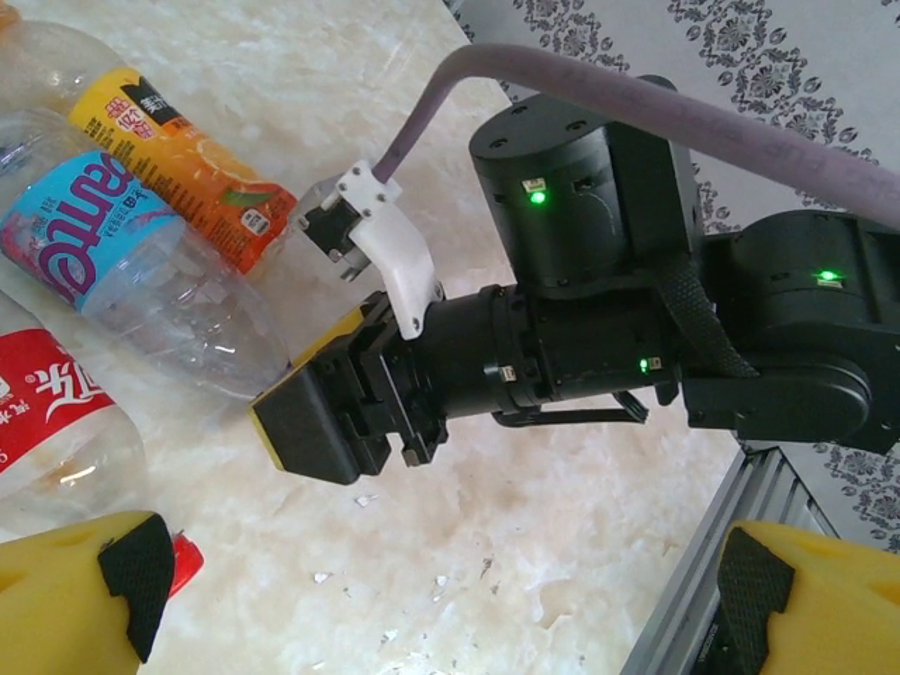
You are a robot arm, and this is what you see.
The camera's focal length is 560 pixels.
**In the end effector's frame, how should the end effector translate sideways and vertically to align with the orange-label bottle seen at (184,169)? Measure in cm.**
14.4 centimeters left / 2.4 centimeters up

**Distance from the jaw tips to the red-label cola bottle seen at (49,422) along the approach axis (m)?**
0.110 meters

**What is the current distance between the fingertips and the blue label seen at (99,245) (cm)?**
23.6 centimeters

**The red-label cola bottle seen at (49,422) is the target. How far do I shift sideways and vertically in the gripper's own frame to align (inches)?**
6.1 inches left / 2.0 inches down

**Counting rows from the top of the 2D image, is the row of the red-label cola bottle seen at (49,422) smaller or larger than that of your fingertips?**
smaller

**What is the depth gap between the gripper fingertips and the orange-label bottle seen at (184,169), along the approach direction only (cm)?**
24.5 centimeters

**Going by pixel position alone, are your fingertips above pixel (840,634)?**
yes

